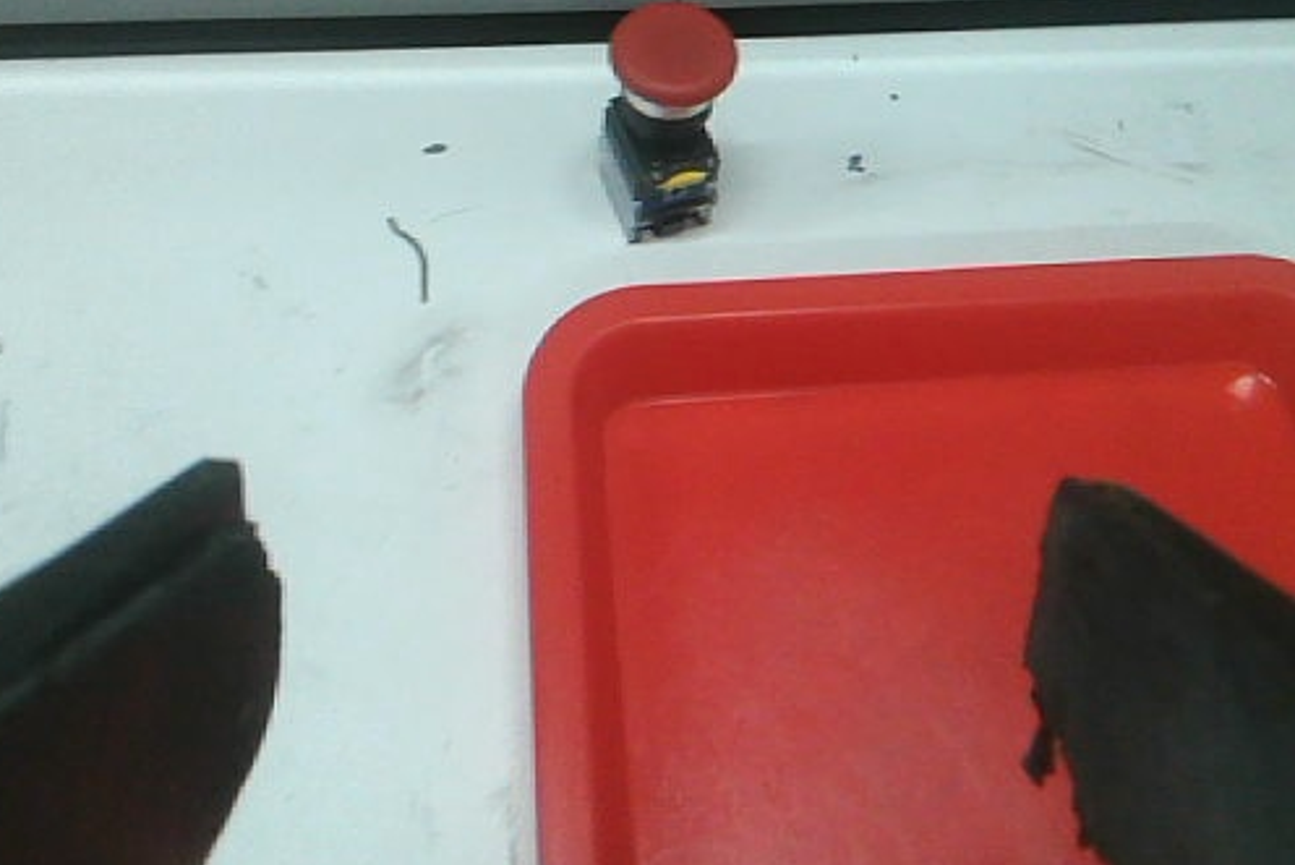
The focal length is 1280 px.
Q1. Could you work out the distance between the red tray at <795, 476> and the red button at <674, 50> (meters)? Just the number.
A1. 0.129

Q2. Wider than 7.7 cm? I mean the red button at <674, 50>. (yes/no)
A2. No.

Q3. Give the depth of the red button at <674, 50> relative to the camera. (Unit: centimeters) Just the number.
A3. 37.0

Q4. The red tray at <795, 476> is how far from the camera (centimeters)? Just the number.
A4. 37.7

